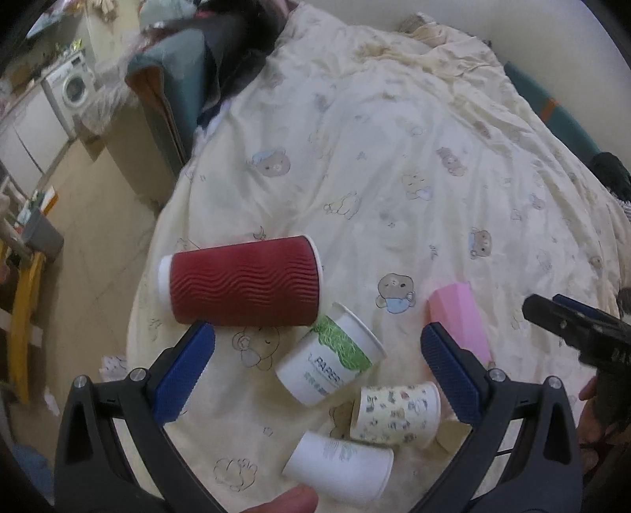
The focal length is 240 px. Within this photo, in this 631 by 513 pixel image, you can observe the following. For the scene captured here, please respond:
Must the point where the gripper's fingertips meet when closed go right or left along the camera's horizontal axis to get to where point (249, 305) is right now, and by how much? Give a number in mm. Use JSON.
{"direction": "left", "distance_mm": 51}

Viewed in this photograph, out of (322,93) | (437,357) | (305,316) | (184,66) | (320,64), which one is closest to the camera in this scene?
(437,357)

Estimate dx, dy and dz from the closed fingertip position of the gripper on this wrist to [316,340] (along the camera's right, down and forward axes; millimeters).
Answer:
(0, 35, 56)

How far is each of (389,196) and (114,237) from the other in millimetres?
1115

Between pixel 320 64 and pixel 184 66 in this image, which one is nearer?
pixel 184 66

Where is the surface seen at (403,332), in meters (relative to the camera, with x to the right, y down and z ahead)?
(0.095, 0.087, 0.246)

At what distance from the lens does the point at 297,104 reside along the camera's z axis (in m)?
0.362

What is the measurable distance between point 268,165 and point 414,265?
221 mm

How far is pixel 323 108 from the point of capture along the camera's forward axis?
385 millimetres

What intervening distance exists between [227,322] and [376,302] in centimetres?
15.8

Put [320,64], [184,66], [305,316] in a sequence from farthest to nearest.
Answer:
1. [320,64]
2. [184,66]
3. [305,316]

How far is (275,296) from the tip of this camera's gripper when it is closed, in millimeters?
57

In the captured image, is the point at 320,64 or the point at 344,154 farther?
the point at 320,64

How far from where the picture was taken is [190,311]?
165mm

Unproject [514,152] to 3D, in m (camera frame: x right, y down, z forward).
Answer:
(0.511, -0.260, 0.430)

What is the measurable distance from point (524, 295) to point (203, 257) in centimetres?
42.7

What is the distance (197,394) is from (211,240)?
15.2cm

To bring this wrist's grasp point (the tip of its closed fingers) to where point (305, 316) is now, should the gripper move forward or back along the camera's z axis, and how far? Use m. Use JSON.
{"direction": "forward", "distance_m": 0.058}

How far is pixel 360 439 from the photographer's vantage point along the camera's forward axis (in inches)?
6.38

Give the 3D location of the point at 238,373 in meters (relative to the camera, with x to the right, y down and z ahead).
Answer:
(-0.075, 0.114, 0.201)

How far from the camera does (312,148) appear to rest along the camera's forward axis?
1.098ft

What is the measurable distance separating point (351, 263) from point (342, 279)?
23 millimetres

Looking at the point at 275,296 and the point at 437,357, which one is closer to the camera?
the point at 437,357

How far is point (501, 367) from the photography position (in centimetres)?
22.6

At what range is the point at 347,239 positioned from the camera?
0.291 meters

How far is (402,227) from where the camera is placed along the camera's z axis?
30.7cm

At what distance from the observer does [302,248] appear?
0.193 metres
